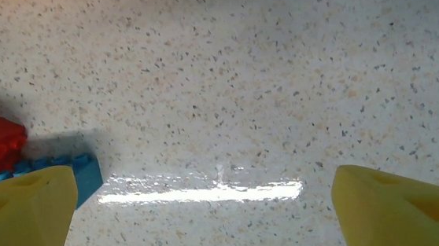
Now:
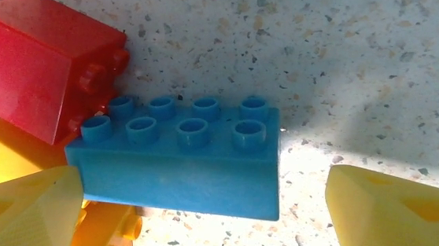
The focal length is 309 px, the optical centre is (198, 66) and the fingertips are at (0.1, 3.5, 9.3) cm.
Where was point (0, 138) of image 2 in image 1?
out of view
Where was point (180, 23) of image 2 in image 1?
[48, 120]
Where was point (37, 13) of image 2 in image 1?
out of view
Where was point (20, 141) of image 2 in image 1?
out of view
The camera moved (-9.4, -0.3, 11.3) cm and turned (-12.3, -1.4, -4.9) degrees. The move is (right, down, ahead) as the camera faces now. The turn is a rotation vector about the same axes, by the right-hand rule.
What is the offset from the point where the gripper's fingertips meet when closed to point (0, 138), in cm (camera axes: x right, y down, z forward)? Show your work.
In image 1: out of view, so can't triangulate
Depth by eye ~ 10.1 cm
Right of the camera = (x - centre x) * depth / focal length = (0 - 198) * 10.1 / 309 = -6.5 cm
Down from the camera = (y - centre y) * depth / focal length = (138 - 66) * 10.1 / 309 = 2.4 cm
From the fingertips = (right, down, depth) - fingertips = (-6.5, 2.4, 10.1) - (0.1, 3.5, 9.3) = (-6.6, -1.1, 0.8) cm
Between the fingers? no
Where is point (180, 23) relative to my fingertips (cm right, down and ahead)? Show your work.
In image 1: (48, 120)
Lens distortion: small
Corrected for the turn = (48, 120) rotated by (12.3, 1.4, 4.9) degrees = (57, 41)
Shift in x = 57 - 180 = -123 px
Pixels from centre = 57 - 198 = -141 px
Depth = (focal length * move right - pixels from centre * move ahead) / shift = (309 * (-9.4) - (-141) * 11.3) / (-123) = (-2904.6 - (-1593.3)) / (-123) = -1311.3 / (-123) = 10.7 cm
Right of the camera = (x - centre x) * depth / focal length = (180 - 198) * 10.7 / 309 = -0.6 cm
Down from the camera = (y - centre y) * depth / focal length = (23 - 66) * 10.7 / 309 = -1.5 cm
From the fingertips = (right, down, depth) - fingertips = (-0.6, -1.5, 10.7) - (0.1, 3.5, 9.3) = (-0.7, -5.0, 1.4) cm
Between the fingers? no
